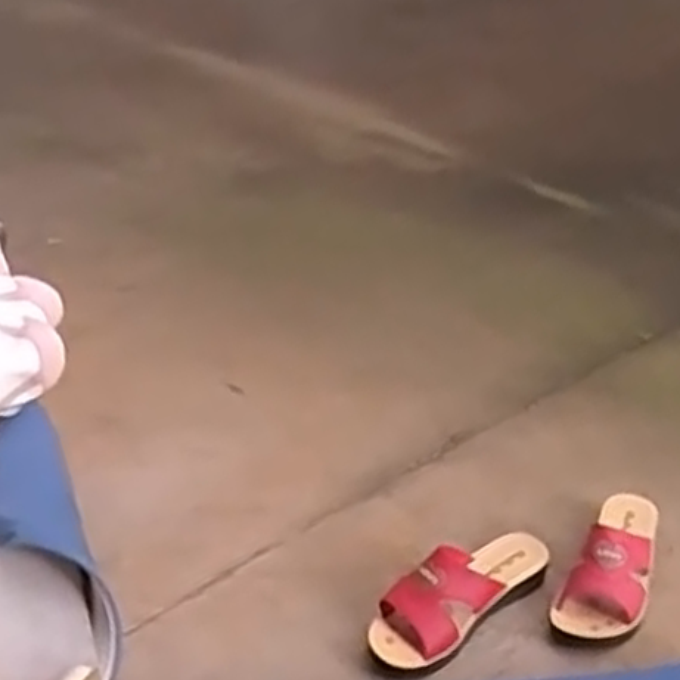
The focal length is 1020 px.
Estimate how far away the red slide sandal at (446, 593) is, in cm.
105.7
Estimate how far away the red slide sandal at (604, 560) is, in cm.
109.5
